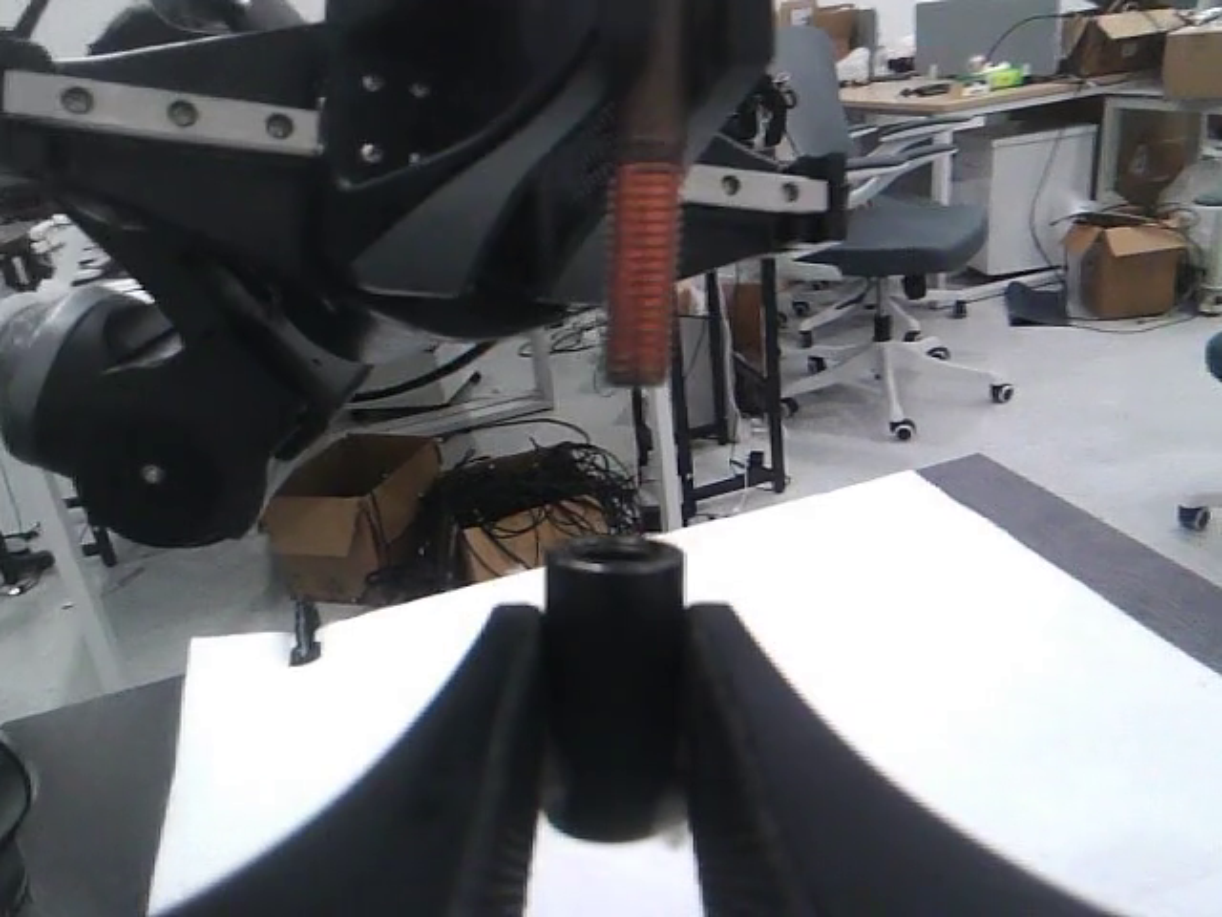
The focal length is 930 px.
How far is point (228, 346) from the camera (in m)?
0.261
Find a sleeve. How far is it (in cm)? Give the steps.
Location: (611, 660)
Edges: (613, 535), (613, 841)
Span in the image = 841 − 535 = 306 px
Actual span ≈ 3.5 cm
Distance = focal length × actual span ÷ span in the image = 930 × 3.5 ÷ 306 = 10.6 cm
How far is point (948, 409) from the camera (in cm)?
264.1
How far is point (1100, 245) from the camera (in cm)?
305.5
